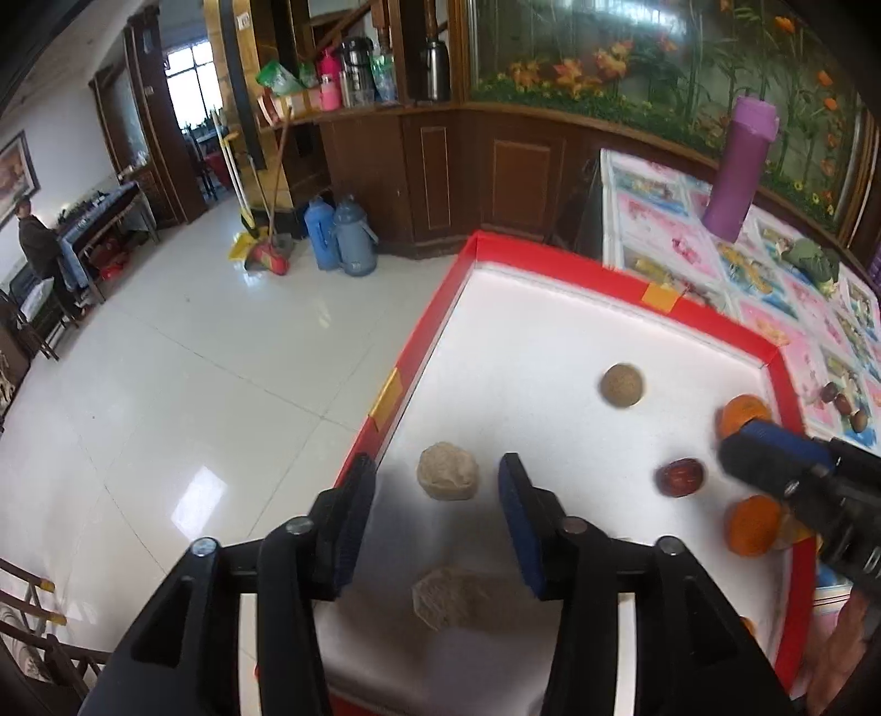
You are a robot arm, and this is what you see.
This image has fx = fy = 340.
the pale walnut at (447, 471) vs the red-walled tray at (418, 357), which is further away the red-walled tray
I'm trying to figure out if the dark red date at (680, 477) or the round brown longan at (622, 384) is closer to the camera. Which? the dark red date
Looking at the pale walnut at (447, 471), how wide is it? 25 mm
